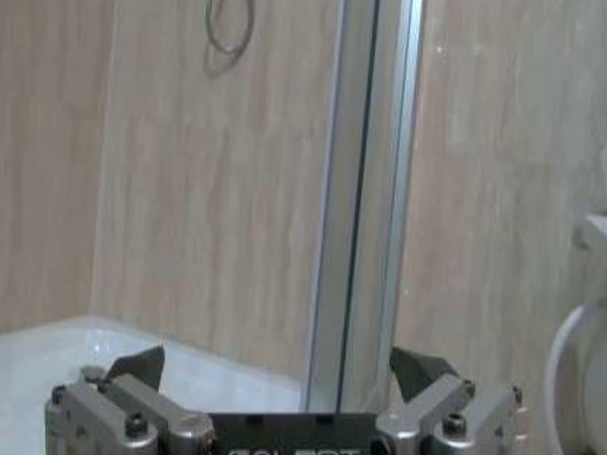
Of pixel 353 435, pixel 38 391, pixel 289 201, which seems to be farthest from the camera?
pixel 289 201

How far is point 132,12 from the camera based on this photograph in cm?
133.1

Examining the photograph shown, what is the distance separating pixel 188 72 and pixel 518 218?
0.85 meters

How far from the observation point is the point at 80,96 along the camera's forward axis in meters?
1.26

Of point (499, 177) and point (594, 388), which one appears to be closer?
point (594, 388)

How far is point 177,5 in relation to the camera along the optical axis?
128.9 cm

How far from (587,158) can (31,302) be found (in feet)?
4.30

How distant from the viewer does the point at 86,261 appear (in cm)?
134.8

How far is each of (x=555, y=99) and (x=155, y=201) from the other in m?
0.99

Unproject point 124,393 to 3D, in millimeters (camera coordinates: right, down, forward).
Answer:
(-57, 40, 149)

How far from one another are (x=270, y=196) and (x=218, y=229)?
0.16 meters

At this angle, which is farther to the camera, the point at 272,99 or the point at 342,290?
the point at 272,99

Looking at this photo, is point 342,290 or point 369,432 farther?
point 342,290

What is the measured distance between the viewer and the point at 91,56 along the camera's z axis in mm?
1273

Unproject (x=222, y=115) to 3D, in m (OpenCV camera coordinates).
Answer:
(-0.216, -0.225, 1.250)

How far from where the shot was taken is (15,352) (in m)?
1.08

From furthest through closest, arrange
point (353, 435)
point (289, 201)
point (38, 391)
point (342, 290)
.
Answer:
1. point (289, 201)
2. point (38, 391)
3. point (342, 290)
4. point (353, 435)

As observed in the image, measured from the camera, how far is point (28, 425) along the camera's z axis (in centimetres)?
87.3

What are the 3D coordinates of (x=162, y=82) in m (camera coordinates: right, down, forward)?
(-0.396, -0.308, 1.301)

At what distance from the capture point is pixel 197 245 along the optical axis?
1.27m

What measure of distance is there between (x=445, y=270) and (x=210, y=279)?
585 mm

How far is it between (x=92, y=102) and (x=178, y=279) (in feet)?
1.49

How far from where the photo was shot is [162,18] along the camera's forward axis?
130.1 centimetres
